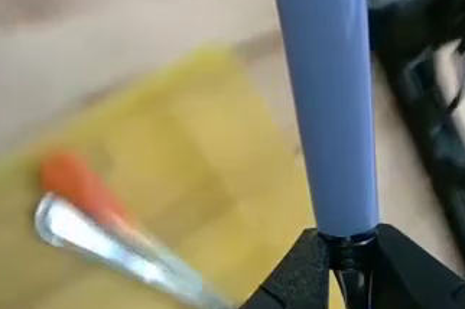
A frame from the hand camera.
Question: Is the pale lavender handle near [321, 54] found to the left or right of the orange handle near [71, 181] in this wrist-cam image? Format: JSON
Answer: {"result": "right"}

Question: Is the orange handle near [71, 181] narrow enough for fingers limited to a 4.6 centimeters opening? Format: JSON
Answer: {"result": true}

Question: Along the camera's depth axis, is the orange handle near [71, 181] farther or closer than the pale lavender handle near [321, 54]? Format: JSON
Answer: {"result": "farther"}

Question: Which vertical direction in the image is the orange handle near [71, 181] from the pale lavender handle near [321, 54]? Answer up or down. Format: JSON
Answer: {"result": "down"}

